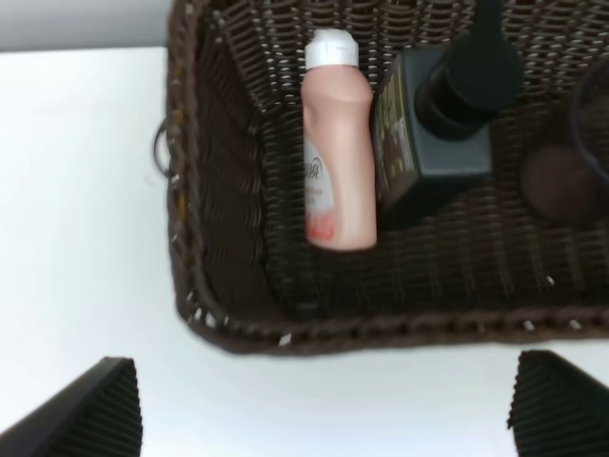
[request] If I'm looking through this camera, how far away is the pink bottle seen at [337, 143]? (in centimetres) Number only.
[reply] 27.9
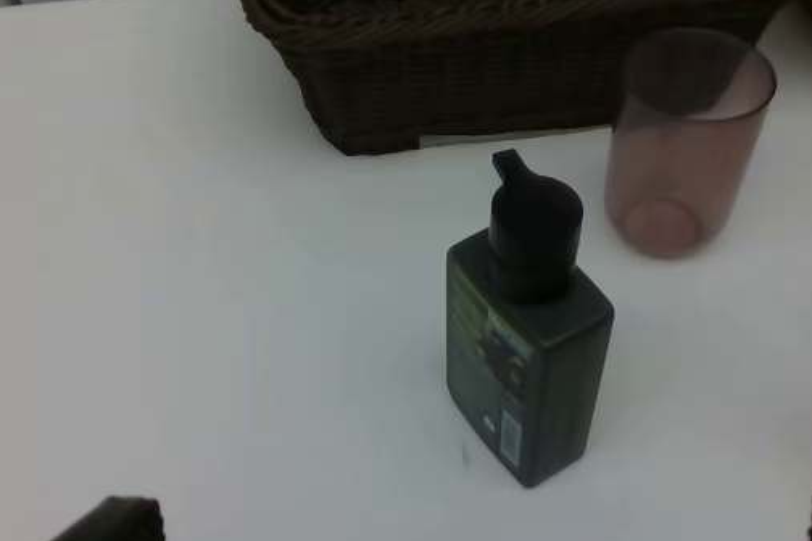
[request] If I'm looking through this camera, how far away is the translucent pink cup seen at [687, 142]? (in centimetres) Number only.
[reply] 42.9
